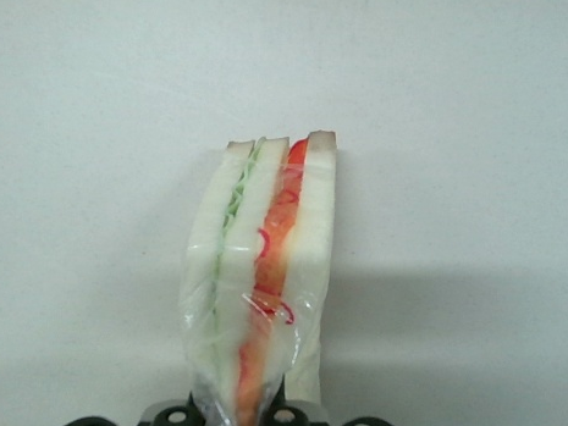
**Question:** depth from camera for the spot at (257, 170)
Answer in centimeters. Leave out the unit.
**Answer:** 18.2

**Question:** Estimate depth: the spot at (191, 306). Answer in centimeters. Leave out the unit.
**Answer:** 14.1

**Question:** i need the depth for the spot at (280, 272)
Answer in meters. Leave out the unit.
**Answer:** 0.144

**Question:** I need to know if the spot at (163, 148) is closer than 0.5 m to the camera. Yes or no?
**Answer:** Yes.

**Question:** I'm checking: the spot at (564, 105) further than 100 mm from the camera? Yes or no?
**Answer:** Yes.

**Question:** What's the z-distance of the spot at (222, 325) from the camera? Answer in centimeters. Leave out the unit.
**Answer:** 13.6

